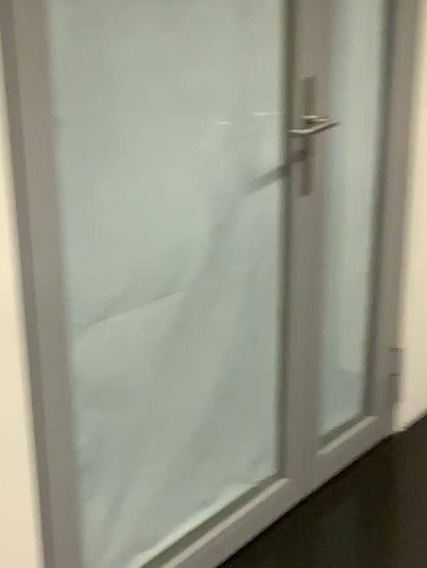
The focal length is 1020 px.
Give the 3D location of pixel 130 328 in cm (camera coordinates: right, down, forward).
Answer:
(-17, 9, 212)

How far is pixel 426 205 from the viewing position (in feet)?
9.87

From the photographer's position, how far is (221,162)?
2221 millimetres

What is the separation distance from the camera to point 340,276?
285 centimetres

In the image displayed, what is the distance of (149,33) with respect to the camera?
78.9 inches

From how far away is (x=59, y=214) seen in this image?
6.10 ft

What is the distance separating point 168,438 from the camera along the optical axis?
2324mm

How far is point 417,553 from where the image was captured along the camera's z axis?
254 centimetres

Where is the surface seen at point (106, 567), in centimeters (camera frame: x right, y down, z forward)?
(-23, 62, 221)

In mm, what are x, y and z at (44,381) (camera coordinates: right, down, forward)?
(-312, 181, 1871)

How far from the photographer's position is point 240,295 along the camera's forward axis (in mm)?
2407

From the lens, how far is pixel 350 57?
2.58 meters
